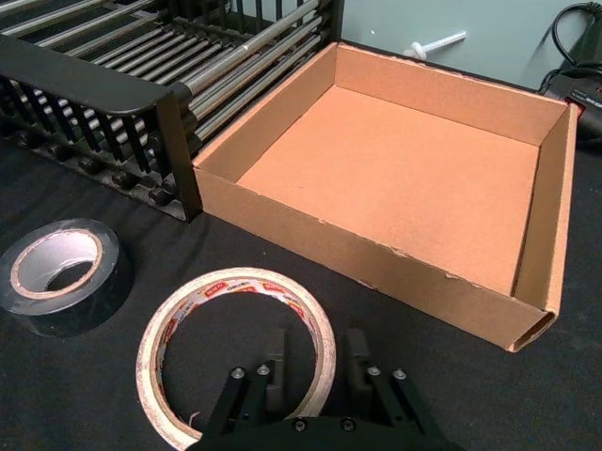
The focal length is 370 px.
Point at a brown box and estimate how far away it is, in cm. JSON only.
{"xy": [415, 178], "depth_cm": 27.1}
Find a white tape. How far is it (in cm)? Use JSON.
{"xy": [216, 284], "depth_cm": 19.9}
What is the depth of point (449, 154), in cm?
29.1
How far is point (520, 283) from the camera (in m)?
0.205
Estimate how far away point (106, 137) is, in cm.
23.0
